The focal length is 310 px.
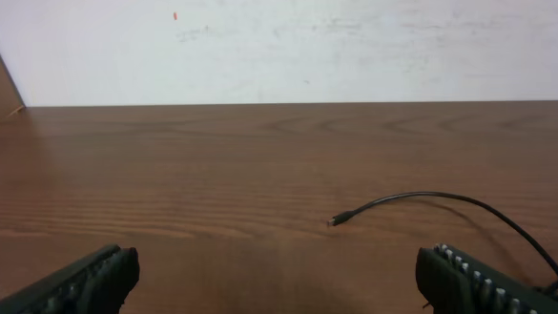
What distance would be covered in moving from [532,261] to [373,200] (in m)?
0.16

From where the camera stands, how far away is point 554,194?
1.212 feet

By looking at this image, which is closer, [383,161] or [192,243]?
[192,243]

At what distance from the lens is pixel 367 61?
0.57 metres

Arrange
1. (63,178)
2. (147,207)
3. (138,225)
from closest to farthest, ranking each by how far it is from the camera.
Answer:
1. (138,225)
2. (147,207)
3. (63,178)

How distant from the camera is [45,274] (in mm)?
294

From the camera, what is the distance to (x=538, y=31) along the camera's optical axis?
0.54 meters

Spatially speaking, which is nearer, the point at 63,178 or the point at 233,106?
the point at 63,178

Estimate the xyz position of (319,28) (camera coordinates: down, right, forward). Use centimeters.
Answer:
(-22.8, 7.1, 54.5)

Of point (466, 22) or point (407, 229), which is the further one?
point (466, 22)

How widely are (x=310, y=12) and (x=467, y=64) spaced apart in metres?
0.31

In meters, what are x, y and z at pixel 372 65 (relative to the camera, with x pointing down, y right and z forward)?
(-0.171, 0.175, 0.577)

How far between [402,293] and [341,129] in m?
0.30

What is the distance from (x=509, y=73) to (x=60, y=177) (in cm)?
77.4

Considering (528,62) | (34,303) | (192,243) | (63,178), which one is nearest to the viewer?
(34,303)

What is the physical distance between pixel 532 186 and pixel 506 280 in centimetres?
41.0

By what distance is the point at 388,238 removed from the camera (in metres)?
0.32

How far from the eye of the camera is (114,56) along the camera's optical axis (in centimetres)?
58.6

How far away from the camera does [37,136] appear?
0.53m

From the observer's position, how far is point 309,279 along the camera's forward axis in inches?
11.10

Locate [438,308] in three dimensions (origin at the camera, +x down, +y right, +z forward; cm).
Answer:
(4.5, 4.7, 9.1)

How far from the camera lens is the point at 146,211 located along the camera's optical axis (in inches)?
14.35

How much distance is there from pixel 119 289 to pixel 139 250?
24.7 cm
